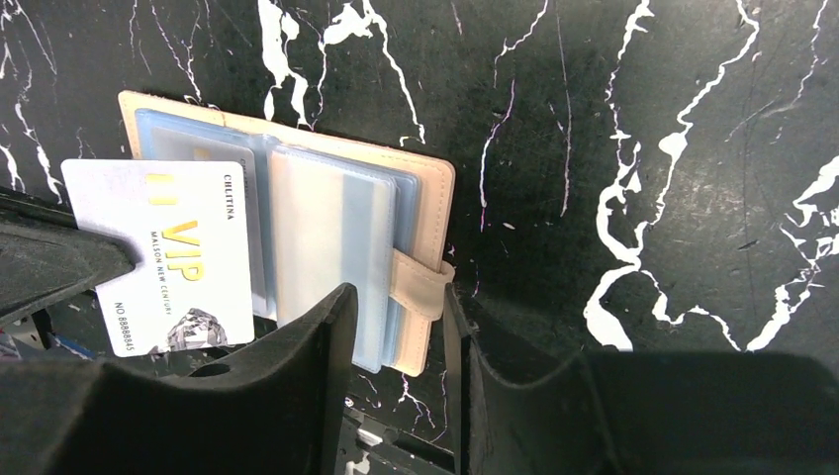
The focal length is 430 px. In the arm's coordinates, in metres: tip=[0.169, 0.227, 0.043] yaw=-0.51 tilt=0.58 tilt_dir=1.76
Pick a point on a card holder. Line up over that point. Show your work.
Card holder: pixel (420, 264)
Going straight down, the gripper lands at: (417, 269)
Gap right in the image ≈ 0.000 m
Gap up in the image ≈ 0.001 m
Image right, in the arm's axes = (cos(yaw), sin(yaw)) = (cos(-0.51), sin(-0.51)) = (0.873, -0.488)
Image up, in the arm's axes = (-sin(yaw), cos(yaw)) = (0.488, 0.873)
Move = gap right × image right + gap up × image up = 0.000 × (0.873, -0.488) + 0.001 × (0.488, 0.873) = (0.000, 0.001) m
Goal = tip + move = (0.169, 0.227) + (0.000, 0.001) = (0.169, 0.228) m
Length of the move = √(0.000² + 0.001²) = 0.001 m
Lined up before moving (within 0.02 m)? 0.001 < 0.02, so yes
